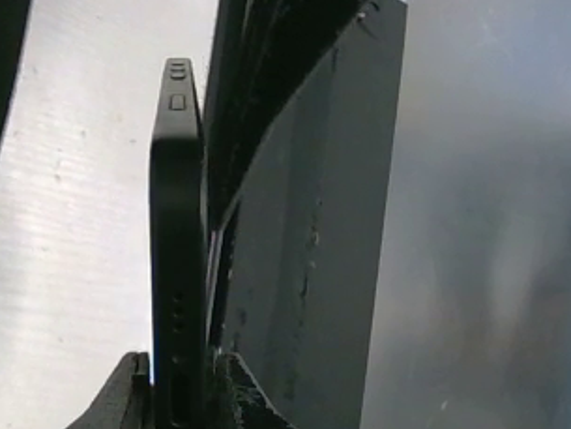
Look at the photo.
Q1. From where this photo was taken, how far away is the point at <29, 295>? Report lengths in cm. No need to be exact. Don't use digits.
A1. Thirty-three centimetres

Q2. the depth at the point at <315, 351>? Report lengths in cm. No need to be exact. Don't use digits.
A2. Forty-six centimetres

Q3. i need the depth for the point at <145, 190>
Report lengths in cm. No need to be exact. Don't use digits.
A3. Thirty-eight centimetres

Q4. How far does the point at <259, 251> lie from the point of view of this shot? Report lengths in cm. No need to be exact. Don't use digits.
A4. Forty-four centimetres

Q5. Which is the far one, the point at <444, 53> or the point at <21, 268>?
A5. The point at <444, 53>

